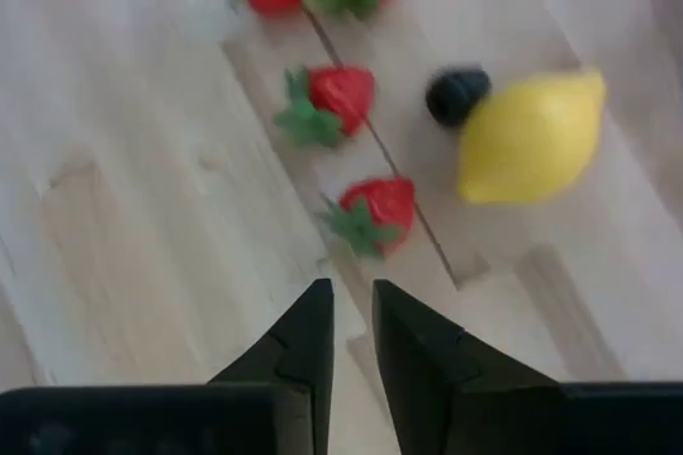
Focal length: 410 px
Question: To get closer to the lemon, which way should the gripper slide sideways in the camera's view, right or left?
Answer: right

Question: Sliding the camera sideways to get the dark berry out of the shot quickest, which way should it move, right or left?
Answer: left

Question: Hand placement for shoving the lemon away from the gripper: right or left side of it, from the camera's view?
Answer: left

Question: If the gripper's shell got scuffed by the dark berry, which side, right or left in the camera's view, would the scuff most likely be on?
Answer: right

